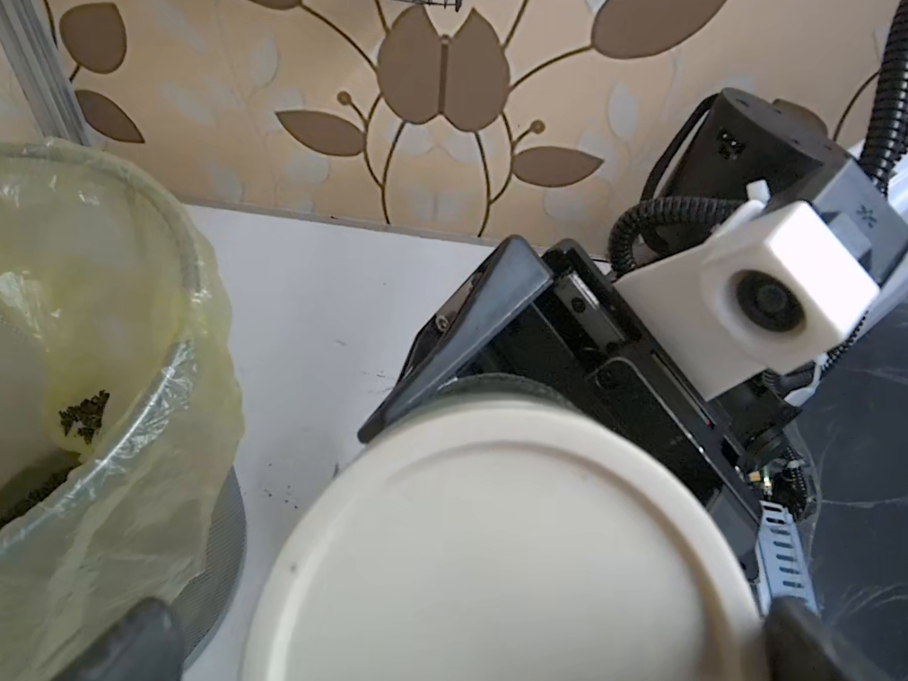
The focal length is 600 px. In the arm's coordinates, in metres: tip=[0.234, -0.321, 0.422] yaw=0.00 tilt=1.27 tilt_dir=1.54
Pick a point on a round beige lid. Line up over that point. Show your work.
Round beige lid: pixel (503, 658)
Going straight down, the gripper lands at: (470, 630)
Gap right in the picture ≈ 0.005 m
Gap up in the picture ≈ -0.004 m
Picture right, in the arm's axes = (cos(yaw), sin(yaw)) = (cos(0.00), sin(0.00)) = (1.000, 0.000)
Picture up, in the arm's axes = (-sin(yaw), cos(yaw)) = (0.000, 1.000)
Move = gap right · picture right + gap up · picture up = 0.005 · (1.000, 0.000) + (-0.004) · (0.000, 1.000) = (0.005, -0.004) m
Target = tip + move = (0.234, -0.321) + (0.005, -0.004) = (0.239, -0.325) m
Length of the move = √(0.005² + (-0.004)²) = 0.006 m
Lined up before moving (within 0.02 m)? 0.006 < 0.02, so yes
